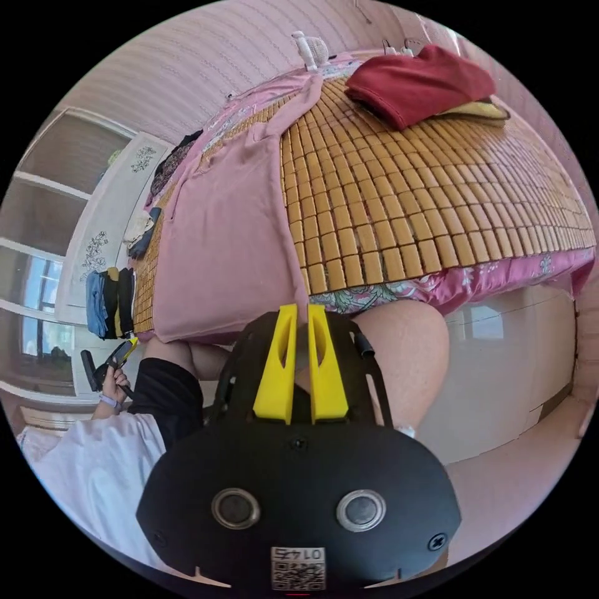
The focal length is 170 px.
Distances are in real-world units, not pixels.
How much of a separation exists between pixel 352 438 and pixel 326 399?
0.019 metres

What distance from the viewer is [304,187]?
0.242m

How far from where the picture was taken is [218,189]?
0.355 meters

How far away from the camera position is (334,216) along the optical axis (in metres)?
0.213

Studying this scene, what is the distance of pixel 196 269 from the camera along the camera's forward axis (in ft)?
1.088

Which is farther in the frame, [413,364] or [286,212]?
[286,212]

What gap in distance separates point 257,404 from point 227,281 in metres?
0.256

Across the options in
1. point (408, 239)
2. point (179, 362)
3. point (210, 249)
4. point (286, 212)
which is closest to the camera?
point (408, 239)

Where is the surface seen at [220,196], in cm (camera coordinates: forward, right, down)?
(33.8, -18.6, -25.3)

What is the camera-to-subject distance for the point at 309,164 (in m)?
0.245

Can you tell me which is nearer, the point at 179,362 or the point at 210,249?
the point at 210,249

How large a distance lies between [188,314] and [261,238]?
231mm

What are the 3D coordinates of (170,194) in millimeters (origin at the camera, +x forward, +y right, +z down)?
(617, -639, -544)

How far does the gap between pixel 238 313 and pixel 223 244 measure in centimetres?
13.9

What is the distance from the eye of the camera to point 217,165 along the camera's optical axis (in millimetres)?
398

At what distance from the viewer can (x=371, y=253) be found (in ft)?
0.611

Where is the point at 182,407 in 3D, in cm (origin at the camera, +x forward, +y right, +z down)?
(30.4, -26.7, 23.2)

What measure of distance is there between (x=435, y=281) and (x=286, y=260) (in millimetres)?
191

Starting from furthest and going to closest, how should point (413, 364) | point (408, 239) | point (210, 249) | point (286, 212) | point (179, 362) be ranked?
point (179, 362), point (210, 249), point (286, 212), point (408, 239), point (413, 364)

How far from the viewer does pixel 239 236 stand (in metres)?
0.279

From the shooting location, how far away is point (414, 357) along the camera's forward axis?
134 mm

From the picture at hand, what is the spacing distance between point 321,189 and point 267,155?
175mm
